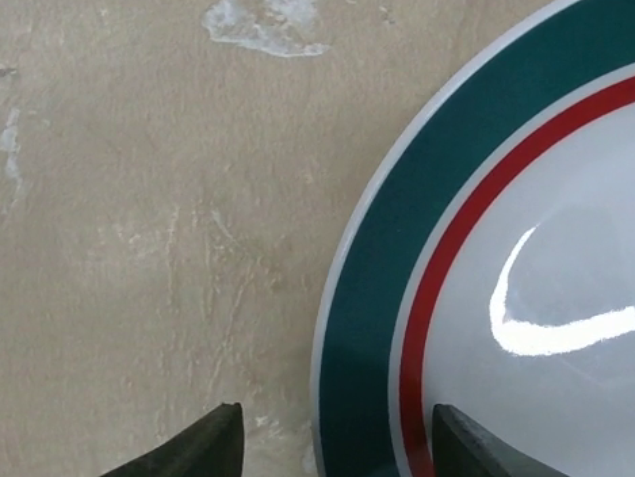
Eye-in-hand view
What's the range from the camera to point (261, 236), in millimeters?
169 millimeters.
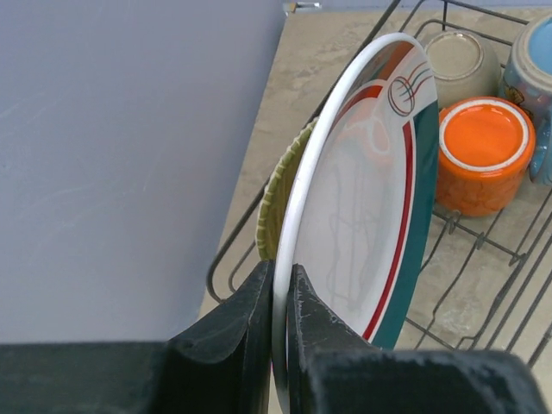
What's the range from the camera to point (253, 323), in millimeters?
87 millimeters.
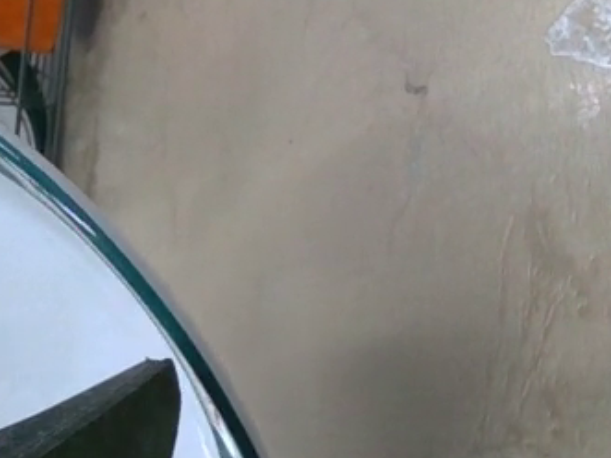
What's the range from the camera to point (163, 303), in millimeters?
148 millimeters.
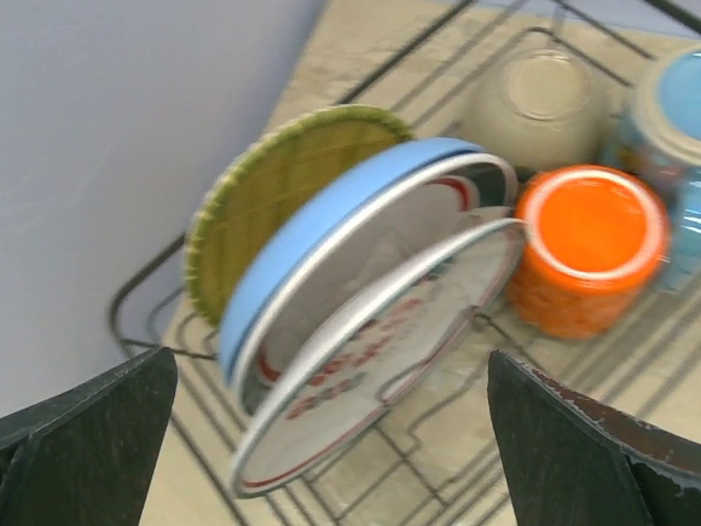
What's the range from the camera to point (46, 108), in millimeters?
315 millimeters.
